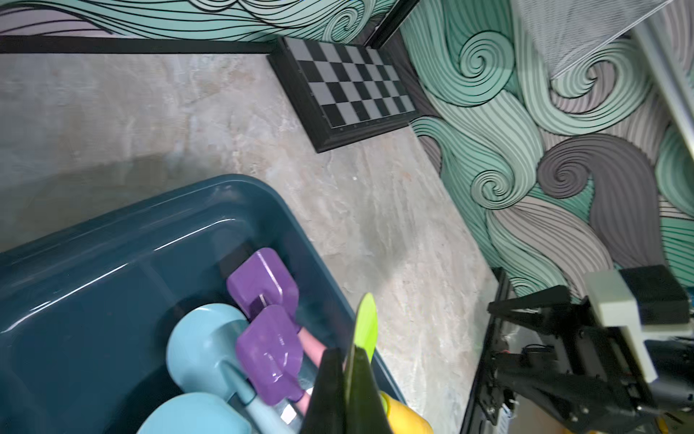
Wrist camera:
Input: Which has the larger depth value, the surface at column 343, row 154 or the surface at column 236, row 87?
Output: the surface at column 343, row 154
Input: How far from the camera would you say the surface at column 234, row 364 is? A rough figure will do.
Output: roughly 24 cm
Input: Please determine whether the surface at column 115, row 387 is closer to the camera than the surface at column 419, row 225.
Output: yes
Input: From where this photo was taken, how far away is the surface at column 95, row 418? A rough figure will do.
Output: roughly 18 cm
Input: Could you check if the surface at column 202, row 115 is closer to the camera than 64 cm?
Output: yes
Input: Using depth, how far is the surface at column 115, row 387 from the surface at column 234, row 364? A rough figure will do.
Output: roughly 9 cm
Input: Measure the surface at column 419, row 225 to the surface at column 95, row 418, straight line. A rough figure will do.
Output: roughly 52 cm
